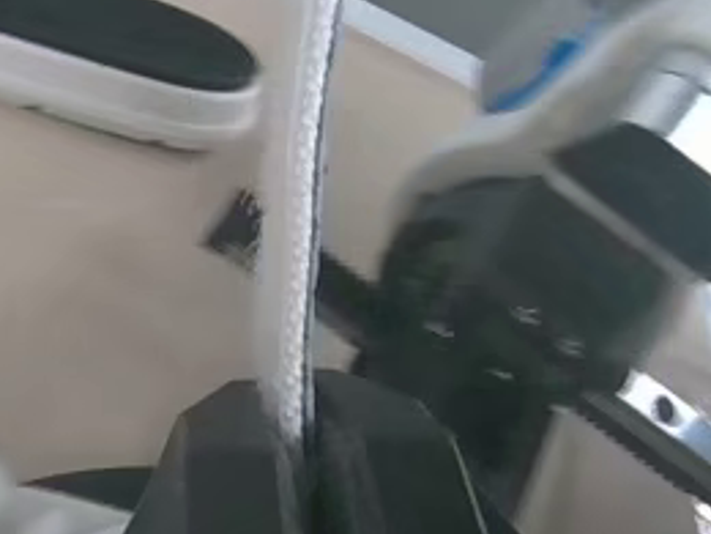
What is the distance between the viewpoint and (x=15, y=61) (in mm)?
347

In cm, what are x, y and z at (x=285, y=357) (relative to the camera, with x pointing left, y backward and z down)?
(0.5, -8.1, 0.7)

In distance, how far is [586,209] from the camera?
20.6cm

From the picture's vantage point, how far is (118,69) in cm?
36.0

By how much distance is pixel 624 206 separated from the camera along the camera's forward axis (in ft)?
0.660

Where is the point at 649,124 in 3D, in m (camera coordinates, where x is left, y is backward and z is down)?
(-0.047, -0.187, -0.023)

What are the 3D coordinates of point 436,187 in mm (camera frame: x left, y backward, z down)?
(-16, -227, -16)

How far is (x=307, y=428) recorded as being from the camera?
80 mm

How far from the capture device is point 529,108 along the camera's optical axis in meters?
0.213

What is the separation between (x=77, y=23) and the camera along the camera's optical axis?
375 mm

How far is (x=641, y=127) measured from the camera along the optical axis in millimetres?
187

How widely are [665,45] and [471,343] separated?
0.196 feet

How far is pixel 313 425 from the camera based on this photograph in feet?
0.265
